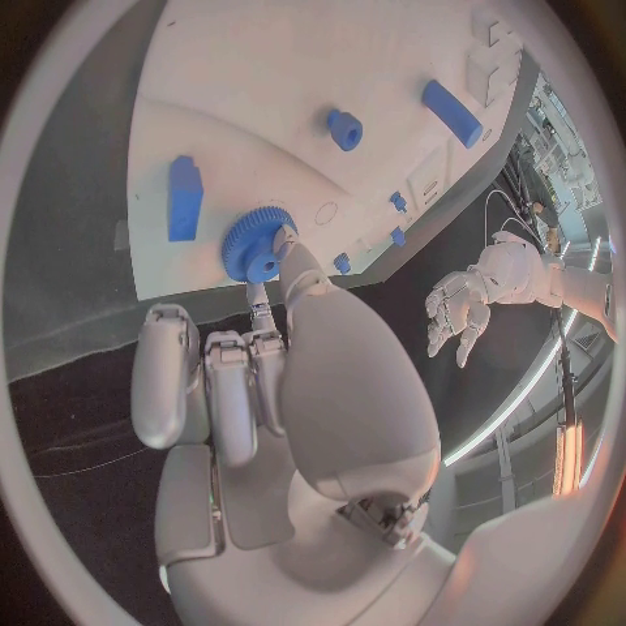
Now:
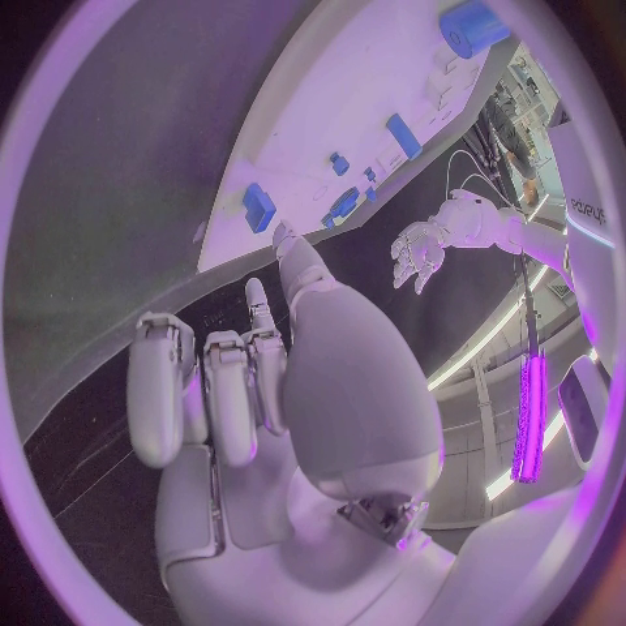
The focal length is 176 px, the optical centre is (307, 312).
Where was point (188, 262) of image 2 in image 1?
[118, 280]
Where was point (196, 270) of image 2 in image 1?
[135, 295]
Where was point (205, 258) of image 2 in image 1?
[143, 281]
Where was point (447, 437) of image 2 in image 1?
[465, 514]
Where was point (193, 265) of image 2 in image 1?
[128, 285]
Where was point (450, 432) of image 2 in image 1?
[469, 509]
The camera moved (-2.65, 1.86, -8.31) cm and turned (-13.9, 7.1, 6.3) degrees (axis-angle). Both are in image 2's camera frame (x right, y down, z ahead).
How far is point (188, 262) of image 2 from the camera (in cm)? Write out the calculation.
In image 1: (118, 280)
Lens distortion: too large to triangulate
Estimated depth ≈ 14.1 cm
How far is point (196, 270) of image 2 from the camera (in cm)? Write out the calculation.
In image 1: (135, 295)
Lens distortion: too large to triangulate
Estimated depth ≈ 16.1 cm
